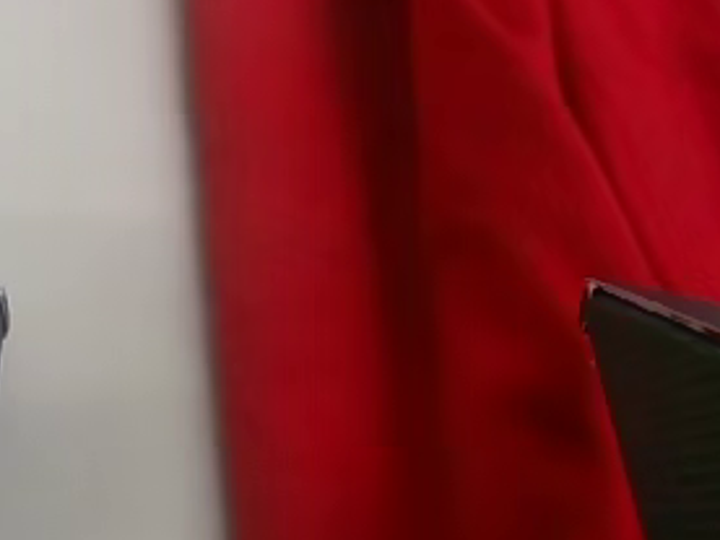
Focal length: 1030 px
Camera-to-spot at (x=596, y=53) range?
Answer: approx. 6.3 inches
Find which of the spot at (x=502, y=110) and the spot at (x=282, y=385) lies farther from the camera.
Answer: the spot at (x=502, y=110)
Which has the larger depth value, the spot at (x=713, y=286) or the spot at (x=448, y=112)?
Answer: the spot at (x=713, y=286)
